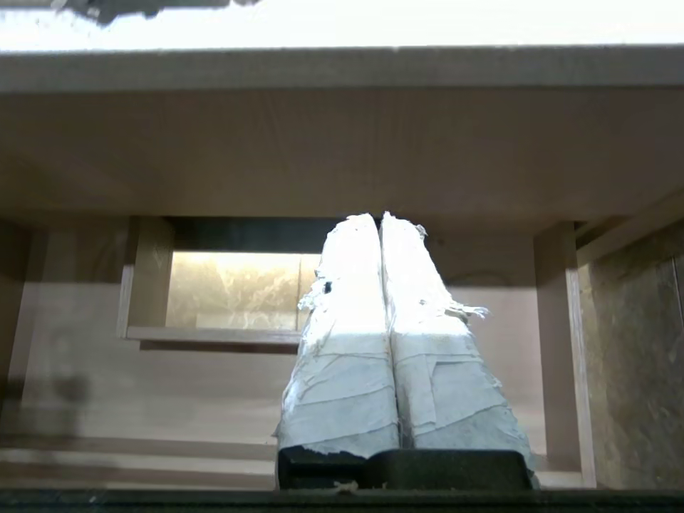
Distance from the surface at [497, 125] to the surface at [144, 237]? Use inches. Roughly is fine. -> Approx. 23 inches
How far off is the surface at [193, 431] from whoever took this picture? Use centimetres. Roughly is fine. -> Approx. 77 centimetres
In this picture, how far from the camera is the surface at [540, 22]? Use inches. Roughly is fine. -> Approx. 10 inches
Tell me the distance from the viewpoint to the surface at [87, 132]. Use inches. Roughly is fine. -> Approx. 16 inches
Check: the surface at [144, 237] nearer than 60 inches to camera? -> Yes
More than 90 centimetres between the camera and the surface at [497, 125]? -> No
